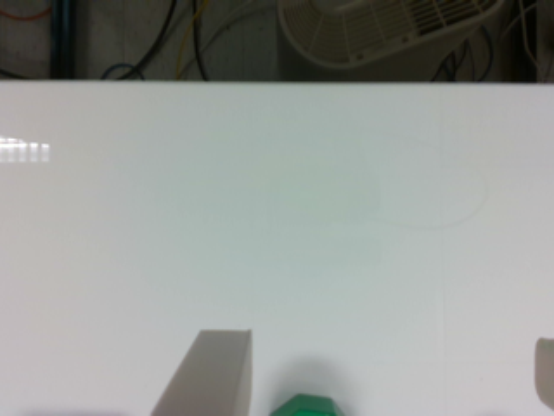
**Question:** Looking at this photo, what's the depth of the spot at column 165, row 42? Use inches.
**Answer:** 54.0

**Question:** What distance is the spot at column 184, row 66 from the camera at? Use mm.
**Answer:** 1369

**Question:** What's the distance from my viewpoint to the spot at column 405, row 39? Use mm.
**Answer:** 923

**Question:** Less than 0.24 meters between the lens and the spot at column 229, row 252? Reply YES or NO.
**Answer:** NO

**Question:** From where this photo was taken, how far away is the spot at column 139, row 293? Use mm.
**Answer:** 363

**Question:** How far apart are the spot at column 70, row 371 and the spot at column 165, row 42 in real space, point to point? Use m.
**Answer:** 1.152

